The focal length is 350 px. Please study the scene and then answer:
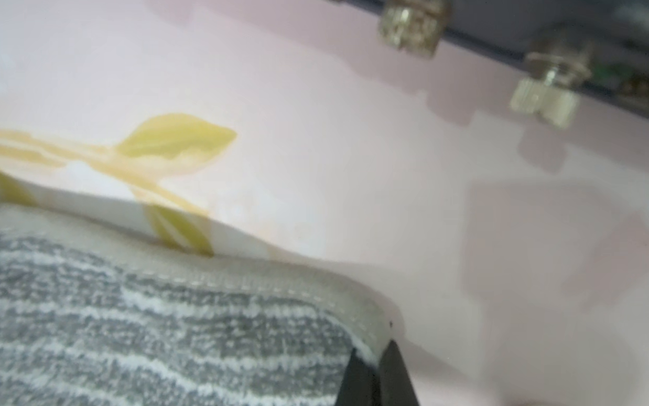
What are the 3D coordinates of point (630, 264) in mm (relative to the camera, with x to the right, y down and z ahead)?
(79, 15, 84)

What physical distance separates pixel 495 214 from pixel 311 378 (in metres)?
0.06

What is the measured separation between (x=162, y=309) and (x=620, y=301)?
0.402 feet

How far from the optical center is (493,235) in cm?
8.8

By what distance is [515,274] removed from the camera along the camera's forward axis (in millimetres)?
90

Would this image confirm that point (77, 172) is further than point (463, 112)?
Yes

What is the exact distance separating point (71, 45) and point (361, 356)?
0.10 meters

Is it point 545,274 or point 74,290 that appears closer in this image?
point 545,274

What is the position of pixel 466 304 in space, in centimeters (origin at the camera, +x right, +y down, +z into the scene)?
(3.9, 2.5, 9.5)

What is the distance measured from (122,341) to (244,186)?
0.179 ft

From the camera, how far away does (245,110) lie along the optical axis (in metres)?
0.09

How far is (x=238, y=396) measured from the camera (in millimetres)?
107

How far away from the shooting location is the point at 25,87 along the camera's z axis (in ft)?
0.32

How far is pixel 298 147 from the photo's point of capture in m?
0.09

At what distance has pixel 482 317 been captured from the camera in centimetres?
9.5

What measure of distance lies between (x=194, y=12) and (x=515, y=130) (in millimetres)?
81

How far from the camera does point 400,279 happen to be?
0.313 feet

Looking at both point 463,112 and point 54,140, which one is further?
point 54,140

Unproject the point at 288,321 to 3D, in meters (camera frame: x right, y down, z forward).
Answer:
(-0.009, 0.028, 0.098)

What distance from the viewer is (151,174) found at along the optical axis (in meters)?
0.10

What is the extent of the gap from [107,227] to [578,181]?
124mm
